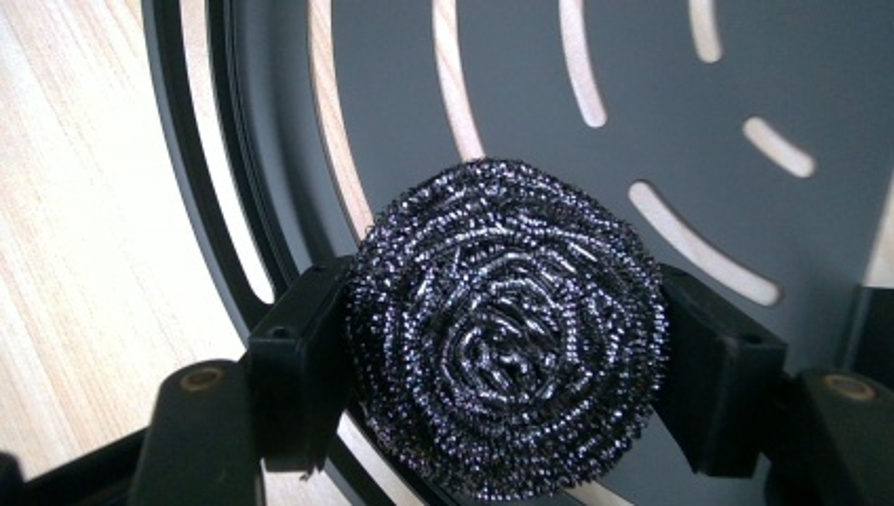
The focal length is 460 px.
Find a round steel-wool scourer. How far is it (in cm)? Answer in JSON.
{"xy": [507, 323], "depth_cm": 7.3}
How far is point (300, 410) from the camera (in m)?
0.067
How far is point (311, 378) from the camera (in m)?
0.068
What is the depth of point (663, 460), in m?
0.139
